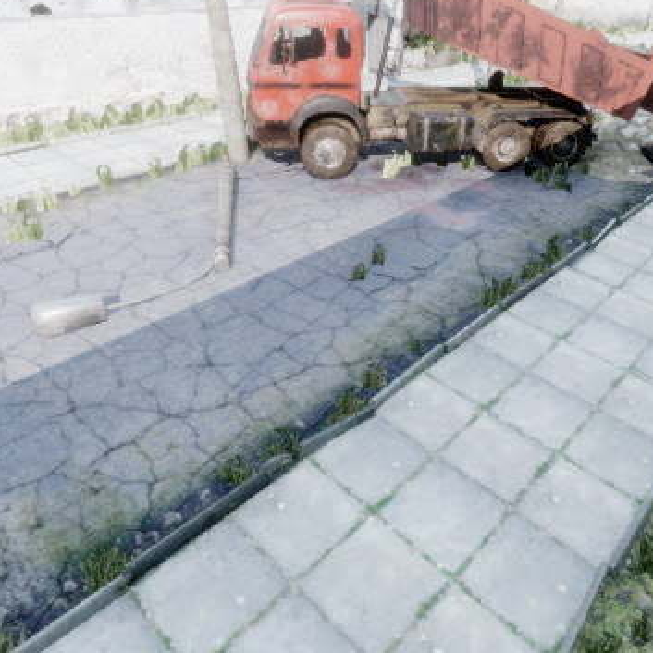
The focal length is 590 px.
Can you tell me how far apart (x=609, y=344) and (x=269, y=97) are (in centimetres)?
829

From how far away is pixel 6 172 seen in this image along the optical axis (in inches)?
541

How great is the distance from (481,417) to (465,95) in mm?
9639

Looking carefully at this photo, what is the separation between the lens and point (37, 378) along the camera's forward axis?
26.7 ft

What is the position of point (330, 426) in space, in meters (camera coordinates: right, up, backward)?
(0.09, -1.08, -7.17)

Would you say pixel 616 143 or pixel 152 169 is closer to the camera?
pixel 152 169

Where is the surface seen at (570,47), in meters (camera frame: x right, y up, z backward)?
(5.53, 6.32, -11.97)

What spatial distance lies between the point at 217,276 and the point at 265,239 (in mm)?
1461

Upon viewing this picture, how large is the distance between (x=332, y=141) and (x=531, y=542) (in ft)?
31.3

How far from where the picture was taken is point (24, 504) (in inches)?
261

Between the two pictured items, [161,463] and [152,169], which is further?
[152,169]

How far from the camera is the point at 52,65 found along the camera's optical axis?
15958 mm

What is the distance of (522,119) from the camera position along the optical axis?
13.0 metres

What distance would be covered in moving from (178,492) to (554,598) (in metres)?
3.74

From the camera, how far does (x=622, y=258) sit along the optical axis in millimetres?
10390

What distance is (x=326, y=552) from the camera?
237 inches

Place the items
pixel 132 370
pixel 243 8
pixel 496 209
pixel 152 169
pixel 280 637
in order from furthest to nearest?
1. pixel 243 8
2. pixel 152 169
3. pixel 496 209
4. pixel 132 370
5. pixel 280 637

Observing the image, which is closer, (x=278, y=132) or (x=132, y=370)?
(x=132, y=370)

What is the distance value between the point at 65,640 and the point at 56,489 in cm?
165

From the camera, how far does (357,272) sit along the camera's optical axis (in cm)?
974

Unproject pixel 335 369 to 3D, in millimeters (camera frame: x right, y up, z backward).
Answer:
(171, -500, -8098)

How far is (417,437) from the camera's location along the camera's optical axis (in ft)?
23.2

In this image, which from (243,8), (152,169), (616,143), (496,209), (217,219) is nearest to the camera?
(217,219)
